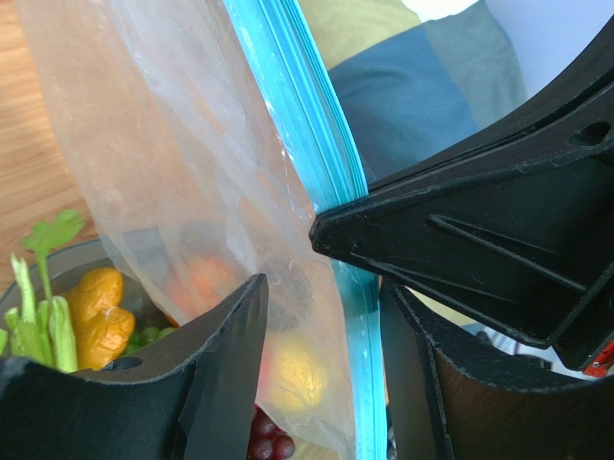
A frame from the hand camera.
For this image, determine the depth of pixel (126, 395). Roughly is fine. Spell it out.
forty-four millimetres
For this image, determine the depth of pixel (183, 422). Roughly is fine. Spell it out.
sixty-two millimetres
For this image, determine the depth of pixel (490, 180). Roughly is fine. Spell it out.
one hundred eleven millimetres
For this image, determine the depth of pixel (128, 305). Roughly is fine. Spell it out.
three hundred eighty-four millimetres
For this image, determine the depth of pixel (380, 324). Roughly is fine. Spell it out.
one hundred thirty-five millimetres
